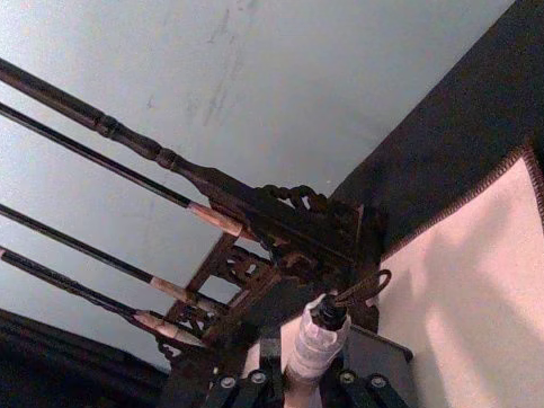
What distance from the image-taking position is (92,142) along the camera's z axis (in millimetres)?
538

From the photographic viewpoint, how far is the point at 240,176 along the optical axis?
20.52 inches

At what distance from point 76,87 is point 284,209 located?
31.0cm

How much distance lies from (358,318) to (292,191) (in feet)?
0.320

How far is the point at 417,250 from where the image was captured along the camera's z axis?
27.3 centimetres

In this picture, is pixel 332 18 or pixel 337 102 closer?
pixel 332 18

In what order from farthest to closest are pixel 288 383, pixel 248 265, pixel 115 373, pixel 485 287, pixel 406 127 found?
pixel 115 373, pixel 406 127, pixel 248 265, pixel 485 287, pixel 288 383

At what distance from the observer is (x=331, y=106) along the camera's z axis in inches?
16.47

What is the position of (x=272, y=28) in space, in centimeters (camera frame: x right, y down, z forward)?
(0.0, -14.9, 37.4)

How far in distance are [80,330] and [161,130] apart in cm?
75.3

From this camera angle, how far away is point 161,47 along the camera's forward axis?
415 millimetres

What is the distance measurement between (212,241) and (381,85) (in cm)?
34.9

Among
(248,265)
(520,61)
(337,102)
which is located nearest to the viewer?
(520,61)

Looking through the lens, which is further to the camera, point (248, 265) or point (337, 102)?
point (337, 102)

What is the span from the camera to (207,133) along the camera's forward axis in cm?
48.4

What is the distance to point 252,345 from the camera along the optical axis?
0.508 metres

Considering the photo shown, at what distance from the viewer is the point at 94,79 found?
1.519ft

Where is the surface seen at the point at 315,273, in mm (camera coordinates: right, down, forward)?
(28, 45, 286)

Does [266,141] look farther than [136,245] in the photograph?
No

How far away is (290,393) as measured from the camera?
149 mm

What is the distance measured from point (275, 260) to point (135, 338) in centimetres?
84.6

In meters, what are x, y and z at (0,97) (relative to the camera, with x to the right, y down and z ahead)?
(-0.317, -0.124, 0.516)

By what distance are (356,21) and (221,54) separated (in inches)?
4.97
